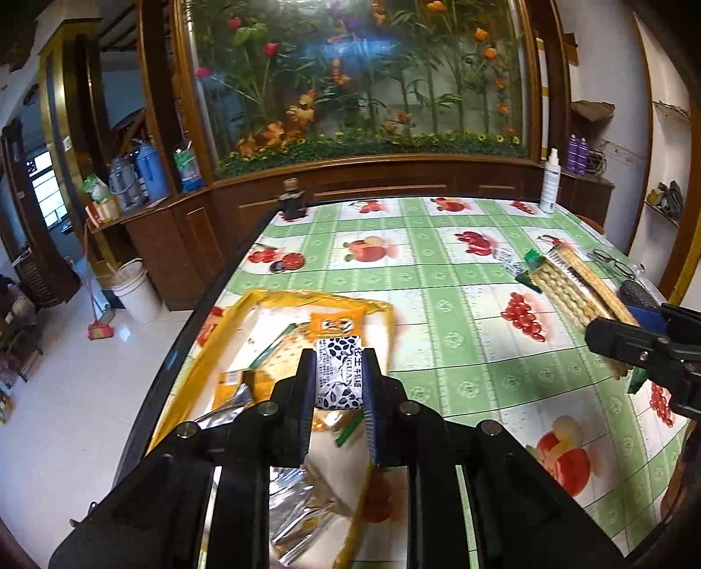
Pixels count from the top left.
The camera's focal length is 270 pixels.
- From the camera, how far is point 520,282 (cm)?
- 34.6 cm
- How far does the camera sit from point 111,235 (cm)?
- 141.2 cm
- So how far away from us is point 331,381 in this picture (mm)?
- 111 mm
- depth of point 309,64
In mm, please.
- 941 mm
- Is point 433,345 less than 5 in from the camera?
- no
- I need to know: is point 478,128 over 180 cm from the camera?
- no
